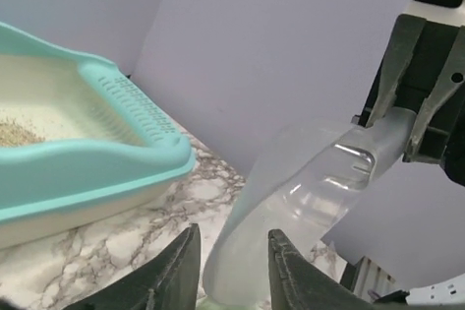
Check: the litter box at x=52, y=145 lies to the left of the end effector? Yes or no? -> Yes.
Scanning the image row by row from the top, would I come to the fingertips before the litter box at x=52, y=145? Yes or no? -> No.
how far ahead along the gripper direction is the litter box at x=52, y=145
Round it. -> 22 centimeters.
